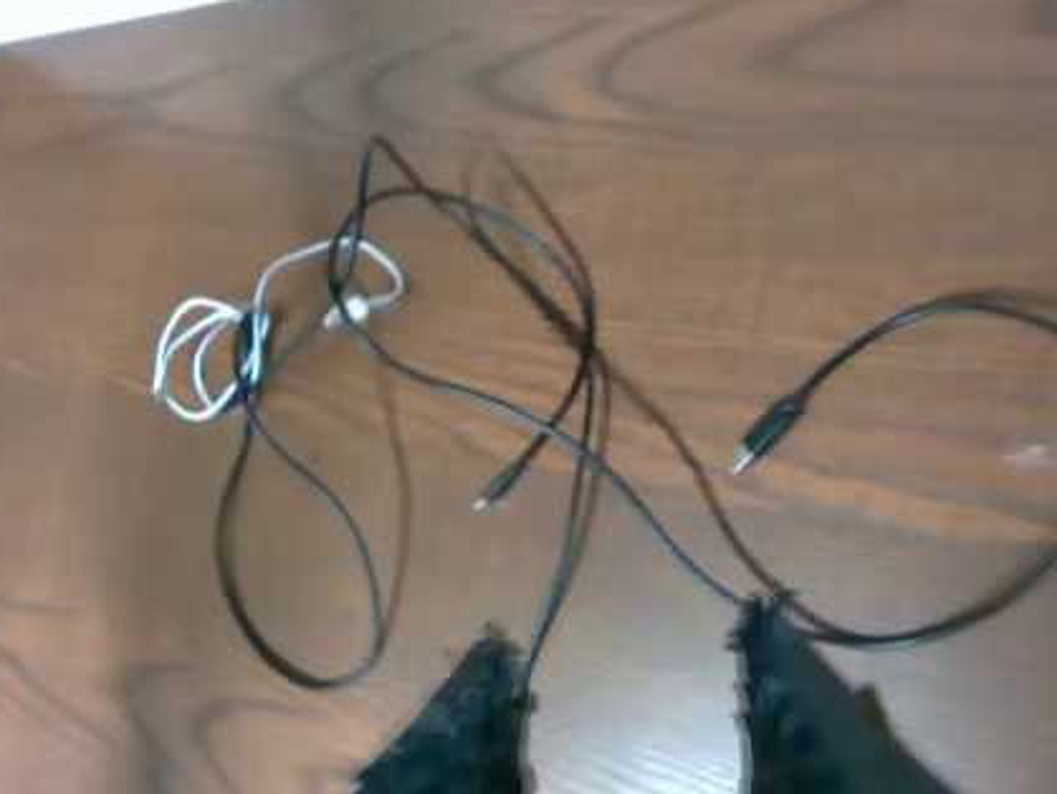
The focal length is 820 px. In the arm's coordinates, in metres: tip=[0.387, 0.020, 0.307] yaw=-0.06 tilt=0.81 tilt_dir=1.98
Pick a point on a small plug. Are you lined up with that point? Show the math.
Small plug: at (772, 426)
Spot straight below the gripper: (910, 651)
Gap right in the image ≈ -0.056 m
Gap up in the image ≈ 0.109 m
Image right, in the arm's axes = (cos(yaw), sin(yaw)) = (cos(-0.06), sin(-0.06)) = (0.998, -0.060)
Image up, in the arm's axes = (-sin(yaw), cos(yaw)) = (0.060, 0.998)
Move = gap right × image right + gap up × image up = -0.056 × (0.998, -0.060) + 0.109 × (0.060, 0.998) = (-0.049, 0.112) m
Target = tip + move = (0.387, 0.020) + (-0.049, 0.112) = (0.338, 0.132) m
Length of the move = √((-0.049)² + 0.112²) = 0.122 m
Lined up (within 0.02 m)? 0.122 ≥ 0.02, so no
